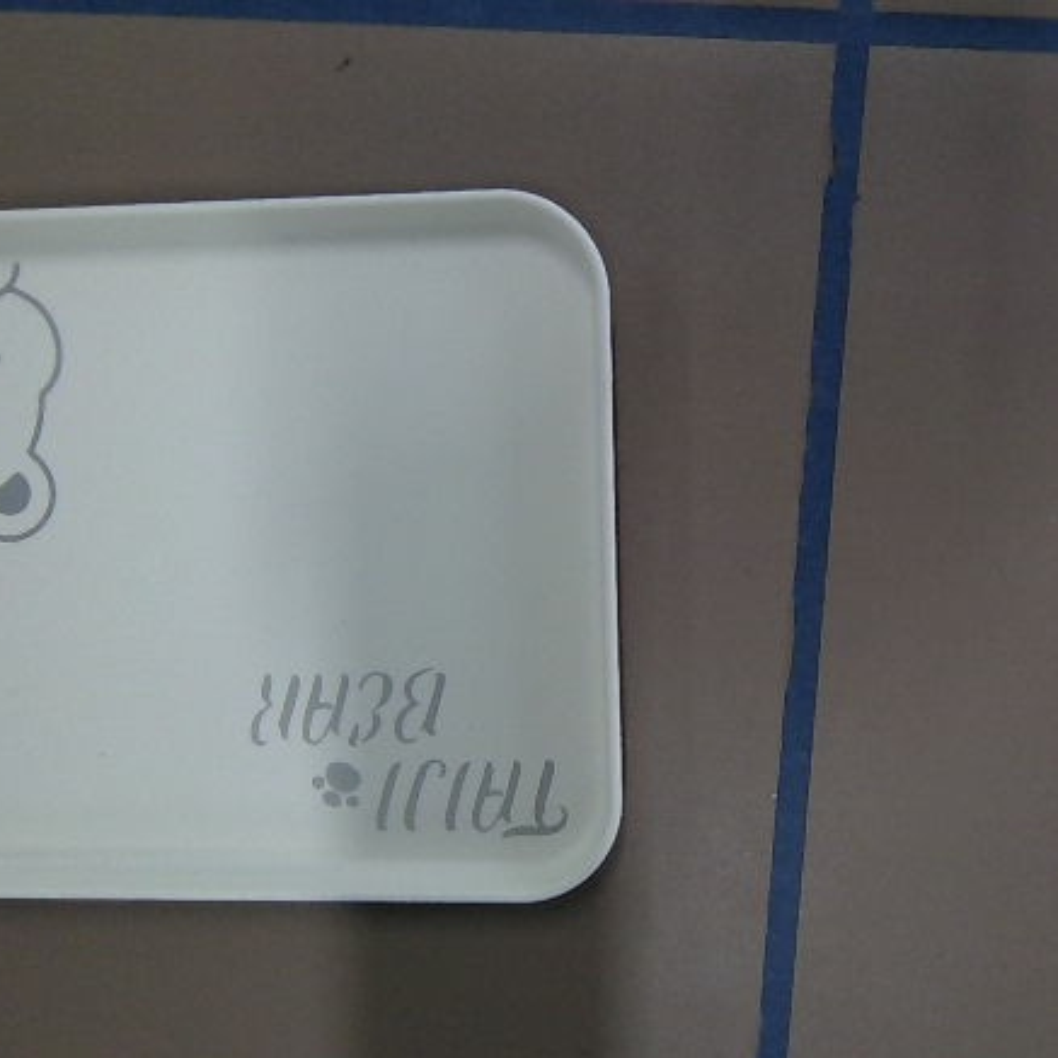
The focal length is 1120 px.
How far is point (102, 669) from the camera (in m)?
0.37
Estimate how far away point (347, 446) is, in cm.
35.9
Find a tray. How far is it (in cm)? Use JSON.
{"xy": [269, 509], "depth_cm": 36.2}
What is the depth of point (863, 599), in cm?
35.4
